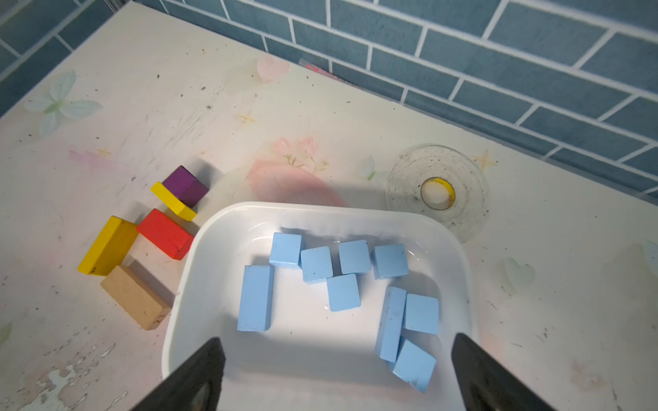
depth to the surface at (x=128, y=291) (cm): 24
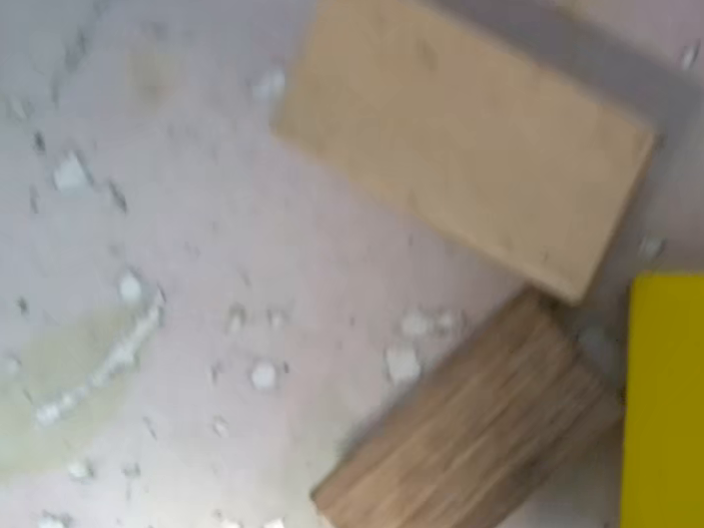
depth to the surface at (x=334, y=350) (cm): 15
